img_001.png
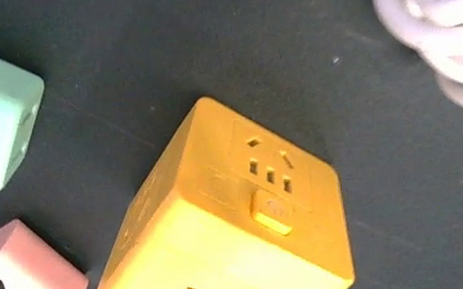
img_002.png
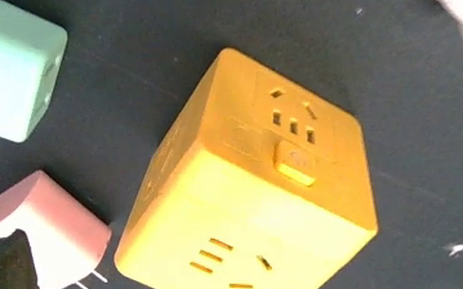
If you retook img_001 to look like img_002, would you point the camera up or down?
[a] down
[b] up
a

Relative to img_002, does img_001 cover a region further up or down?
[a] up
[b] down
a

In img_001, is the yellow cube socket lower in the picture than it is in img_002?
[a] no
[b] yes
b

